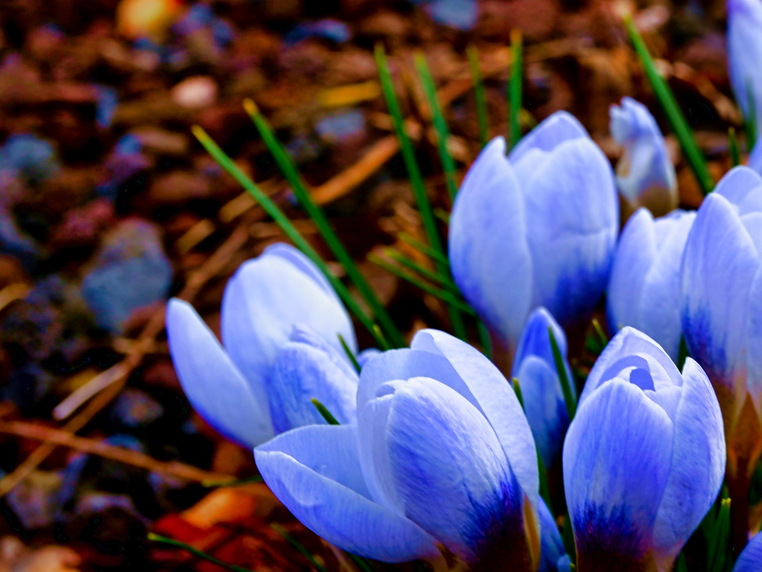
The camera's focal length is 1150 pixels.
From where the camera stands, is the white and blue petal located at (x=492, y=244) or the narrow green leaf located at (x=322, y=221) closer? The white and blue petal.
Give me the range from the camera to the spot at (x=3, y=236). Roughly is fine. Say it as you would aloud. Twenty-nine centimetres.
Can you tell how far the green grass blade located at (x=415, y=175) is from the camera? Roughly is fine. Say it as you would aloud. Twenty-two centimetres.
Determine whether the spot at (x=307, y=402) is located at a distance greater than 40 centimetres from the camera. No.
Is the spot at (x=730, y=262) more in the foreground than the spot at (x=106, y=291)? Yes.
